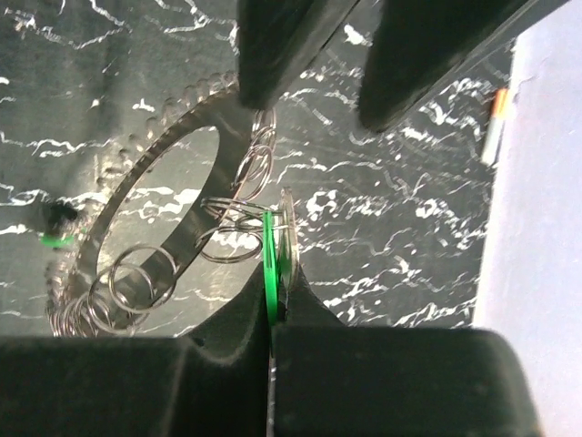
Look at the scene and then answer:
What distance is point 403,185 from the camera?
0.510m

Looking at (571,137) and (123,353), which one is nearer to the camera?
(123,353)

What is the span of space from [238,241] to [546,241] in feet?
1.647

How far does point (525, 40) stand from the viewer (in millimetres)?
638

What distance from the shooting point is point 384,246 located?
0.503m

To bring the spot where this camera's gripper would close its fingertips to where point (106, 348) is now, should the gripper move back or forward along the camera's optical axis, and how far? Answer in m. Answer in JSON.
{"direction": "back", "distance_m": 0.115}

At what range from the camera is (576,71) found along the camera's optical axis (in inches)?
22.81

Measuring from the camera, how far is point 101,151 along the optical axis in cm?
30.0

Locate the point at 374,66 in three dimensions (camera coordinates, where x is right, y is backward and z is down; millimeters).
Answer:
(27, -126, -48)

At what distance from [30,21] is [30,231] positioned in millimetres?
142

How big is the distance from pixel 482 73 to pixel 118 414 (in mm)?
670

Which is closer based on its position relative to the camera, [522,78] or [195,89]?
[195,89]

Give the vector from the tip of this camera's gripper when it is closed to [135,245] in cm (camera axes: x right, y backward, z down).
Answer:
(-12.2, -17.3, 0.3)

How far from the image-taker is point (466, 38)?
0.107 metres

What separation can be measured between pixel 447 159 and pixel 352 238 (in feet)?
0.682

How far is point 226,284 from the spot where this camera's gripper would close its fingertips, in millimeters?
239

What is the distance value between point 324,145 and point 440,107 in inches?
8.46

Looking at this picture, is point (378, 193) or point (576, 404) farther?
point (576, 404)

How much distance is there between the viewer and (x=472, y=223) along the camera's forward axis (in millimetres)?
623

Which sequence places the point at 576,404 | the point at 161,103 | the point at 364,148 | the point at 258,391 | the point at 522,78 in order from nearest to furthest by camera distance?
the point at 258,391, the point at 161,103, the point at 364,148, the point at 576,404, the point at 522,78

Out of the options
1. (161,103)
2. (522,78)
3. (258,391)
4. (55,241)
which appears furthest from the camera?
(522,78)

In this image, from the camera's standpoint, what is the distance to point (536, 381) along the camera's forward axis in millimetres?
605

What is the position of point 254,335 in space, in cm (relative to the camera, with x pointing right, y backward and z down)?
(-0.8, -8.1, 2.4)

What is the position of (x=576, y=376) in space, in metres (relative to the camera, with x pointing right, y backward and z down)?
(0.422, -0.563, 0.233)

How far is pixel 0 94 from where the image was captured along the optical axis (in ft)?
0.856

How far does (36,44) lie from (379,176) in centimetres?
35.8

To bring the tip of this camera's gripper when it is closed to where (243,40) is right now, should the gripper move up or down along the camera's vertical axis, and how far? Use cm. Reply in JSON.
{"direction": "up", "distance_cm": 6.5}
